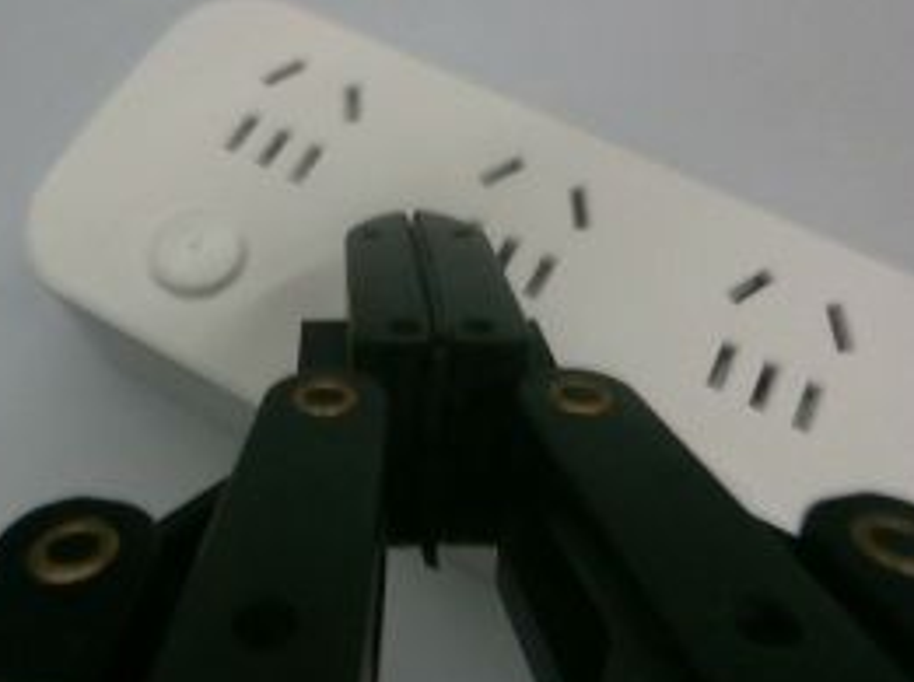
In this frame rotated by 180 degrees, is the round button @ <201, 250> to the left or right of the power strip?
right
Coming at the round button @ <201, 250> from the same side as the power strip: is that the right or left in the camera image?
right
